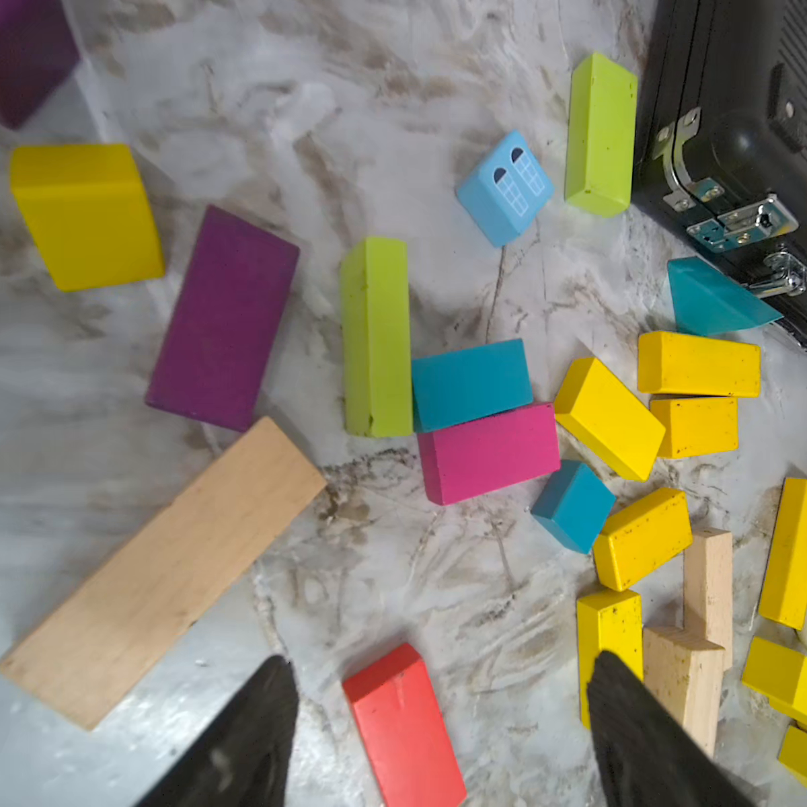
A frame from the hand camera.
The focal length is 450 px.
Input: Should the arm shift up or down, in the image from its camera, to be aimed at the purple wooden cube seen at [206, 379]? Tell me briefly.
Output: Up, in the image.
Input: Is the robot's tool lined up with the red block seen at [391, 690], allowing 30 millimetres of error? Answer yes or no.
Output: no
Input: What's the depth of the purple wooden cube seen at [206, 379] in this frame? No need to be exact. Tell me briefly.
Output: 135 millimetres, roughly.
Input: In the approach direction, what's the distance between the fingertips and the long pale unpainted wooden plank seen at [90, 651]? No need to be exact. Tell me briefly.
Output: About 21 millimetres.
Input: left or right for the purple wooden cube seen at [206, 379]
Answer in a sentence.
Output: That's left.
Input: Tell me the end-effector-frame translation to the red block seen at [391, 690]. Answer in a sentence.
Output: Move 19 millimetres left, 67 millimetres down and 42 millimetres forward.
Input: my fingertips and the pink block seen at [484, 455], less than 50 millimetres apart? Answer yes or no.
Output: no
